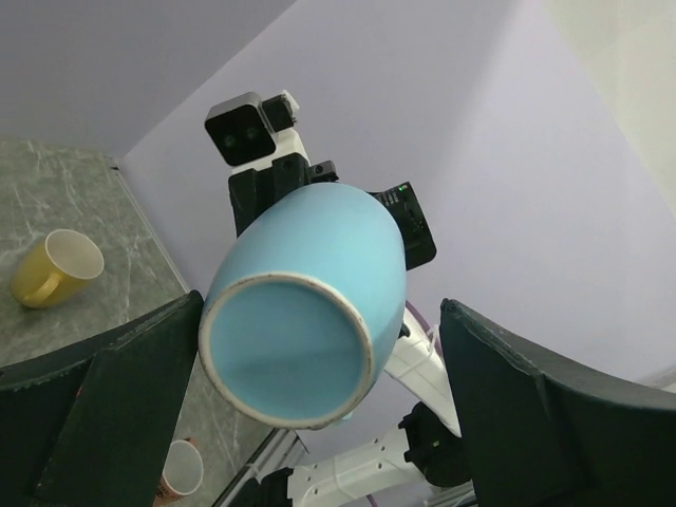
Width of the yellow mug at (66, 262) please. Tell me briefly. It measures about 76 mm.
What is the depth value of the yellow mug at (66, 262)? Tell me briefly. The depth is 580 mm.
